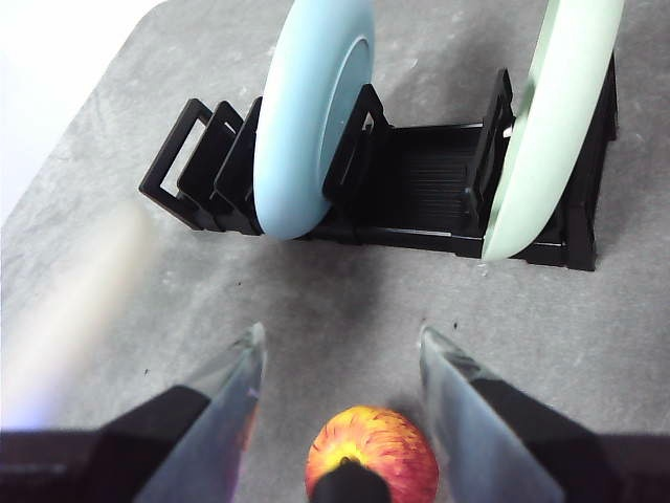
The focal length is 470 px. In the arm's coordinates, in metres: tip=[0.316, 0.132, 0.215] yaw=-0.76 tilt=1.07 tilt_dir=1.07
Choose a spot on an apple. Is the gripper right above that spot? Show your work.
Apple: at (373, 437)
Going straight down, the gripper lands at: (483, 477)
Offset right in the image ~ -0.045 m
Offset up in the image ~ 0.012 m
Image right, in the arm's axes = (cos(yaw), sin(yaw)) = (cos(-0.76), sin(-0.76)) = (0.725, -0.689)
Image up, in the arm's axes = (-sin(yaw), cos(yaw)) = (0.689, 0.725)
Move = offset right * image right + offset up * image up = -0.045 * (0.725, -0.689) + 0.012 * (0.689, 0.725) = (-0.024, 0.040) m
Target = tip + move = (0.316, 0.132) + (-0.024, 0.040) = (0.292, 0.172) m
Length of the move = sqrt((-0.024)**2 + 0.040**2) = 0.047 m
Lined up (within 0.02 m)? 0.047 >= 0.02, so no
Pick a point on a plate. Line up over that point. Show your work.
Plate: at (325, 52)
Going straight down, the gripper lands at: (483, 477)
Offset right in the image ~ -0.023 m
Offset up in the image ~ 0.197 m
Image right, in the arm's axes = (cos(yaw), sin(yaw)) = (cos(-0.76), sin(-0.76)) = (0.725, -0.689)
Image up, in the arm's axes = (-sin(yaw), cos(yaw)) = (0.689, 0.725)
Move = offset right * image right + offset up * image up = -0.023 * (0.725, -0.689) + 0.197 * (0.689, 0.725) = (0.119, 0.159) m
Target = tip + move = (0.316, 0.132) + (0.119, 0.159) = (0.435, 0.291) m
Length of the move = sqrt(0.119**2 + 0.159**2) = 0.199 m
Lined up already (within 0.02 m)? 0.199 >= 0.02, so no
